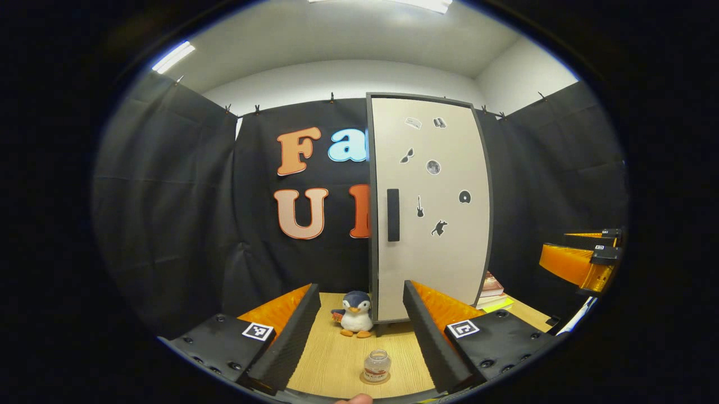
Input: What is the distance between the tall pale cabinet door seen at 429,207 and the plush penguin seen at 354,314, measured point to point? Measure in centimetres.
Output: About 48.4 centimetres
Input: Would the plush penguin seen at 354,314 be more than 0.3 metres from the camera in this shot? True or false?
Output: True
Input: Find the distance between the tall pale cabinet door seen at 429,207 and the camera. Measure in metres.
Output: About 0.453 metres
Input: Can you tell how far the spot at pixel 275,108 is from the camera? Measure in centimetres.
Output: About 103.9 centimetres
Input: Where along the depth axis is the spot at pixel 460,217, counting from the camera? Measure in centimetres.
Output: About 44.7 centimetres
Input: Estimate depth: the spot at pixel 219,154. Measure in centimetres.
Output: About 82.7 centimetres
